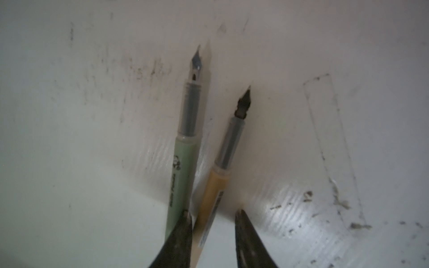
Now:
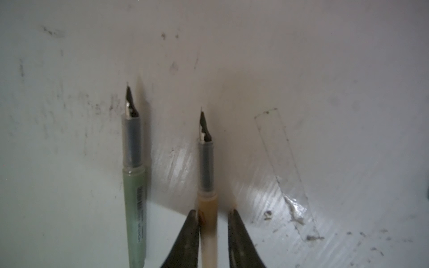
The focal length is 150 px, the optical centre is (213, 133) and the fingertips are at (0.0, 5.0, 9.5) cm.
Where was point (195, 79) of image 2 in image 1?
[243, 43]
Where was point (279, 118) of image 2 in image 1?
[330, 84]
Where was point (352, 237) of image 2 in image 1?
[406, 228]
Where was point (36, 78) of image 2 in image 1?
[85, 42]
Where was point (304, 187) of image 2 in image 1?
[352, 164]
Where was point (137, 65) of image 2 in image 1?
[184, 28]
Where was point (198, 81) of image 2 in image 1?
[245, 44]
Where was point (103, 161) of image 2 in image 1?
[138, 129]
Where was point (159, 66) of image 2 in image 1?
[207, 29]
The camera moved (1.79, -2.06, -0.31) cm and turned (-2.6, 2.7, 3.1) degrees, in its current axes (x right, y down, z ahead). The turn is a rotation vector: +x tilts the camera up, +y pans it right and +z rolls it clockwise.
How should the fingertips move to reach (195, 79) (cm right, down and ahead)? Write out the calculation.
Same point in image 1: (243, 43)
Lens distortion: small
Corrected for the turn = (243, 43) rotated by (2.6, -2.7, -3.1) degrees = (231, 33)
Shift in y = 33 - 79 = -46 px
Pixels from centre = 33 - 133 = -100 px
Depth = (focal length * move down - pixels from centre * move ahead) / shift = (150 * (-2.06) - (-100) * (-0.31)) / (-46) = (-309 - 31) / (-46) = -340 / (-46) = 7.4 cm
Right of the camera: about -0.9 cm
Down from the camera: about -2.5 cm
Offset = (right, down, depth) - fingertips = (-0.9, -2.5, 7.4) - (0.0, 5.0, 9.5) = (-0.9, -7.5, -2.1) cm
Between the fingers? no
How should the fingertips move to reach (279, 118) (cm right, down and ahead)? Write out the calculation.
Same point in image 1: (330, 84)
Lens distortion: small
Corrected for the turn = (330, 84) rotated by (2.6, -2.7, -3.1) degrees = (318, 72)
Shift in y = 72 - 118 = -46 px
Pixels from centre = 72 - 133 = -61 px
Depth = (focal length * move down - pixels from centre * move ahead) / shift = (150 * (-2.06) - (-61) * (-0.31)) / (-46) = (-309 - 18.91) / (-46) = -327.91 / (-46) = 7.1 cm
Right of the camera = (x - centre x) * depth / focal length = (279 - 213) * 7.1 / 150 = 3.1 cm
Down from the camera = (y - centre y) * depth / focal length = (118 - 133) * 7.1 / 150 = -0.7 cm
Offset = (right, down, depth) - fingertips = (3.1, -0.7, 7.1) - (0.0, 5.0, 9.5) = (3.1, -5.7, -2.4) cm
Between the fingers? no
